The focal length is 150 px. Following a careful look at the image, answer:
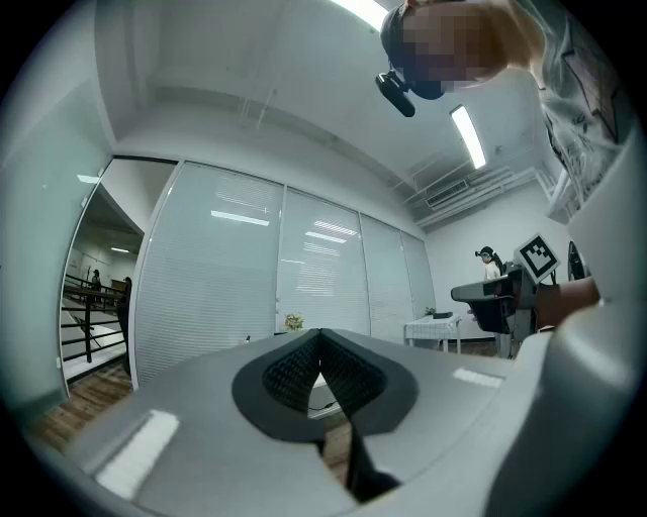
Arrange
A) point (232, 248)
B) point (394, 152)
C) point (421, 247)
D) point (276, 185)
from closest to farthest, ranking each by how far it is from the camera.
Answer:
point (232, 248)
point (276, 185)
point (394, 152)
point (421, 247)

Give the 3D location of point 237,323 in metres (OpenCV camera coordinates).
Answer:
(-0.597, 0.491, 0.967)

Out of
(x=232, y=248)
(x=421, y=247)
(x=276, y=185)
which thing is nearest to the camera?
(x=232, y=248)

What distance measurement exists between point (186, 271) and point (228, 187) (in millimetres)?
800

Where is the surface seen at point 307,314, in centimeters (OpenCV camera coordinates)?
(-10.2, 50.9, 126.3)

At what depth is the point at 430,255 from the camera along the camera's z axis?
9.592ft

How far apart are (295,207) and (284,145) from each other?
94.2 centimetres

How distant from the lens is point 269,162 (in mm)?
1467

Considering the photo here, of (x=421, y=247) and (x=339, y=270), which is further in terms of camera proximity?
(x=421, y=247)

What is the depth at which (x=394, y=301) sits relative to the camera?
6.183ft

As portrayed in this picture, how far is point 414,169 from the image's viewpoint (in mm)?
2363

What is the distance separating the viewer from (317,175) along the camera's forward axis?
5.914 feet

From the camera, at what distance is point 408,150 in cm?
200.8

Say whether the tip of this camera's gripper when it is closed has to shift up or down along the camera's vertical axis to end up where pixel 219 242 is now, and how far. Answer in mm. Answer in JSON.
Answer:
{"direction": "up", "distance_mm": 155}

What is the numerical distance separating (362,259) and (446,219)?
267.8 cm

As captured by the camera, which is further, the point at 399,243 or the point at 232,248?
the point at 399,243

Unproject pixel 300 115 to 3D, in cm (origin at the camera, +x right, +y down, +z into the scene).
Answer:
(-24.8, -186.1, 157.1)

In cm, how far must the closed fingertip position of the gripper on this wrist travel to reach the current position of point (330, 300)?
135.6

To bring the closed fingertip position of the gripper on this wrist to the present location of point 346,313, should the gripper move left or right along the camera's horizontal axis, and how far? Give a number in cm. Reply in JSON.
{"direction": "right", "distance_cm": 26.0}

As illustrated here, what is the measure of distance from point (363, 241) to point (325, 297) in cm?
90.2

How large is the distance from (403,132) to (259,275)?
8.948 ft

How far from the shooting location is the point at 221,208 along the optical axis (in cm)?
110.9

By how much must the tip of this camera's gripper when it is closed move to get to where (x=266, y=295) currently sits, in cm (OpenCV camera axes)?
(-42.7, 25.8, 102.9)

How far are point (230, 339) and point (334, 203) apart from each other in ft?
5.687

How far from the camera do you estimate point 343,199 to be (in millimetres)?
1914

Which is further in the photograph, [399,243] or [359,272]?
[399,243]

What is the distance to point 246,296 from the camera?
1056mm
